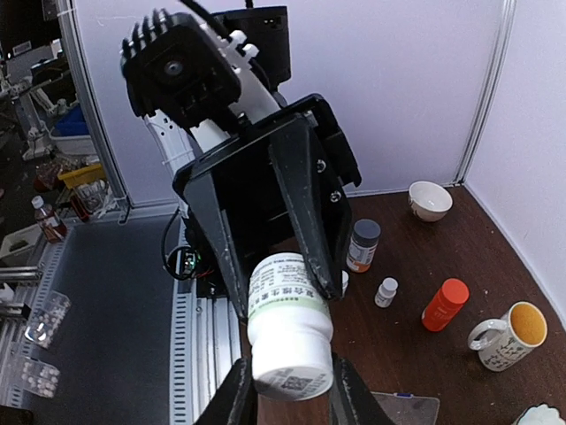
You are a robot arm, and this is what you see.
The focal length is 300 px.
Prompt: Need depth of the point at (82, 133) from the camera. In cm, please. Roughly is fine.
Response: 73 cm

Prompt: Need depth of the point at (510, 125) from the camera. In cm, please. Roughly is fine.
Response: 63 cm

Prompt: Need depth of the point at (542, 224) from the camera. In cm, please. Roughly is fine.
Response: 56 cm

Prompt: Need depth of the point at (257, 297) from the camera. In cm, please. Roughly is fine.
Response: 10 cm

